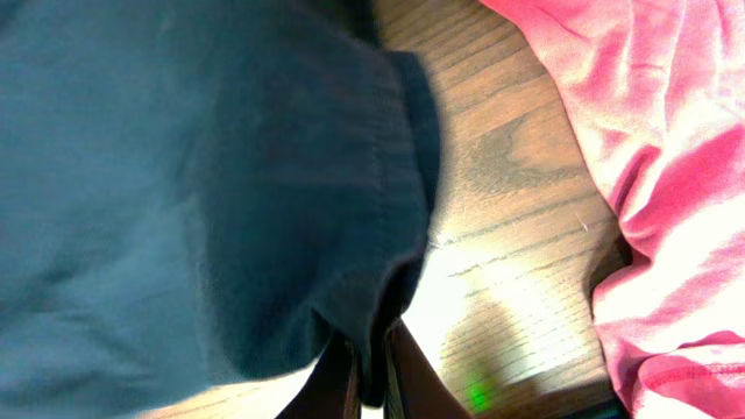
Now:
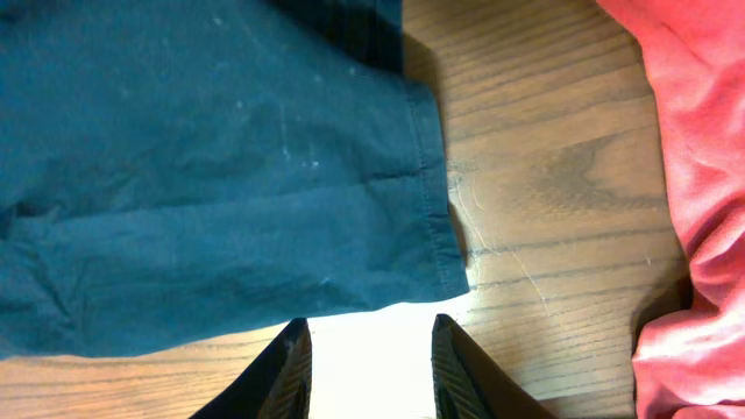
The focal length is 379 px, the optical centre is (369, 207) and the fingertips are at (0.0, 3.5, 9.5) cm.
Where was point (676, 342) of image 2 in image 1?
[626, 298]
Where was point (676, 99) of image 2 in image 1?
[567, 73]
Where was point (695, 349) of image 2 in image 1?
[645, 301]
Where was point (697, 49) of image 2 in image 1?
[572, 25]
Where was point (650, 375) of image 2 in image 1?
[612, 334]
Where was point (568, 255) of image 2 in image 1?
[511, 236]
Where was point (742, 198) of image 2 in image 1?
[645, 154]
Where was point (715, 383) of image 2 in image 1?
[670, 329]
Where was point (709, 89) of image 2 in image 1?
[592, 59]
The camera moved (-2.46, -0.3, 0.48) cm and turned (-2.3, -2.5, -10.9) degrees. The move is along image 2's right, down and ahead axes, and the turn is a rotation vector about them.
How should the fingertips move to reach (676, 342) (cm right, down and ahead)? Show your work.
In image 1: (626, 298)
Lens distortion: small
With the camera's turn undone = (626, 298) rotated by (2.3, 2.5, 10.9) degrees = (627, 334)
Disparity in x = 627 − 676 = -49 px
Pixels from centre = 627 − 369 = 258 px
Depth = (focal length × move right − pixels from centre × move ahead) ÷ disparity = (379 × (-2.46) − 258 × 0.48) ÷ (-49) = (-932.34 − 123.84) ÷ (-49) = -1056.18 ÷ (-49) = 21.6 cm
Right of the camera ≈ 17.8 cm
Down from the camera ≈ 7.8 cm
From the fingertips = (right, down, depth) − fingertips = (17.8, 7.8, 21.6) − (0.0, 3.5, 9.5) = (17.8, 4.3, 12.1) cm
Between the fingers? no
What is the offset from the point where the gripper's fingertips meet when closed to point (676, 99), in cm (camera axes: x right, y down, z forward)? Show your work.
In image 1: (567, 73)
Lens distortion: small
With the camera's turn undone = (567, 73) rotated by (2.3, 2.5, 10.9) degrees = (616, 95)
Disparity in x = 616 − 676 = -60 px
Pixels from centre = 616 − 369 = 247 px
Depth = (focal length × move right − pixels from centre × move ahead) ÷ disparity = (379 × (-2.46) − 247 × 0.48) ÷ (-60) = (-932.34 − 118.56) ÷ (-60) = -1050.9 ÷ (-60) = 17.5 cm
Right of the camera ≈ 14.4 cm
Down from the camera ≈ -5.1 cm
From the fingertips = (right, down, depth) − fingertips = (14.4, -5.1, 17.5) − (0.0, 3.5, 9.5) = (14.4, -8.6, 8.0) cm
Between the fingers? no
